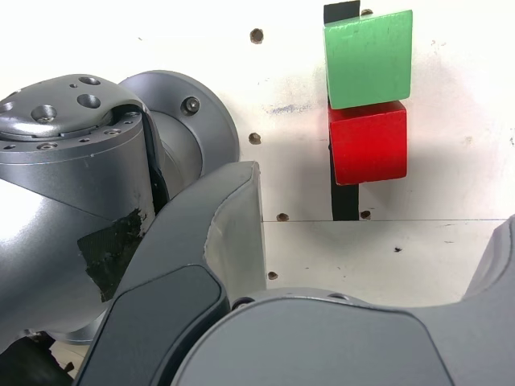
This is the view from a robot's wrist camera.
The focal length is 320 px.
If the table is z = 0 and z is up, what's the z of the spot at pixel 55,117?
114 millimetres.

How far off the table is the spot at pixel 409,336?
176 millimetres.

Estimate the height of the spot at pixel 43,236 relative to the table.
137 millimetres.

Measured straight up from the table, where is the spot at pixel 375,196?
0 millimetres.

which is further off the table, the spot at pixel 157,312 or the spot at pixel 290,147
The spot at pixel 157,312.

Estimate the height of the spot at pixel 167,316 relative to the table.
173 millimetres.

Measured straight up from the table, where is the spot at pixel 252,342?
179 millimetres.

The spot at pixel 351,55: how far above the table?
40 millimetres.

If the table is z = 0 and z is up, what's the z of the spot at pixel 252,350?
180 millimetres.

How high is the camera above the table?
212 millimetres.

